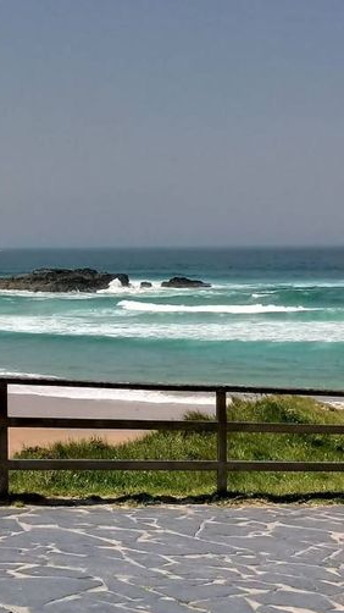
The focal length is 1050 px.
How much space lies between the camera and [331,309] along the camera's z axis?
62.3 metres

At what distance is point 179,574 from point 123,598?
2.63ft

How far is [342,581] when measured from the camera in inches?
290

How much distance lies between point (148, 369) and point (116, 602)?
29212 mm

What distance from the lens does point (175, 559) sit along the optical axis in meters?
7.79

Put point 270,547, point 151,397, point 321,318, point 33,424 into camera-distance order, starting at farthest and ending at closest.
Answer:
point 321,318 → point 151,397 → point 33,424 → point 270,547

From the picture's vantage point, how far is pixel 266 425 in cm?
1047

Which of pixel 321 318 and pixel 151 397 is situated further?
pixel 321 318

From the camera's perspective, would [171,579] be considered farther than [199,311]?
No

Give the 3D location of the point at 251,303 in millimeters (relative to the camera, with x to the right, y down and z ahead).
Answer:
(5175, -166, 68280)

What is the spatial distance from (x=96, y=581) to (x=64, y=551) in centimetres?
89

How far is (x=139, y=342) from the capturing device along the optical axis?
44178mm

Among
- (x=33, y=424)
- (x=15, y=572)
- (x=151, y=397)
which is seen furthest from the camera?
(x=151, y=397)

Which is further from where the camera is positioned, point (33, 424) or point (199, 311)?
point (199, 311)

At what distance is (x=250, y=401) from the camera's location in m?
21.0

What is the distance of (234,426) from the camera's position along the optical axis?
10.4m

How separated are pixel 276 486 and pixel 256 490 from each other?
96cm

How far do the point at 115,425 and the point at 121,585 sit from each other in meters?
3.05

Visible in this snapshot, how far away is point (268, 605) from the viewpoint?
21.8 feet

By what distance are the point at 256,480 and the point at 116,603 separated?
242 inches

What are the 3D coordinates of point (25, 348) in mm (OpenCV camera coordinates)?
(-5756, 1661, 40684)

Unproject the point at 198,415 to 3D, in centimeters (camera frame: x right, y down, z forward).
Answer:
(39, 165, 1577)

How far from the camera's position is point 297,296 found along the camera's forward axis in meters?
75.4
